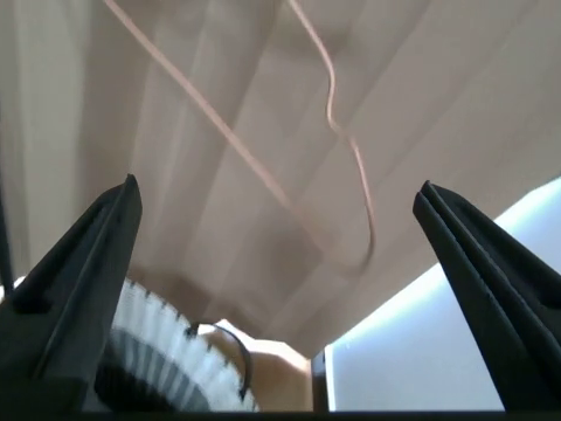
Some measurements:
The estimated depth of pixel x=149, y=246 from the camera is 83.0 centimeters.
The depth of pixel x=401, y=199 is 71.5 centimeters.
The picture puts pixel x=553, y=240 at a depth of 68.1 centimeters.
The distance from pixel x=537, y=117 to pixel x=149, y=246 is 75.0 centimeters.
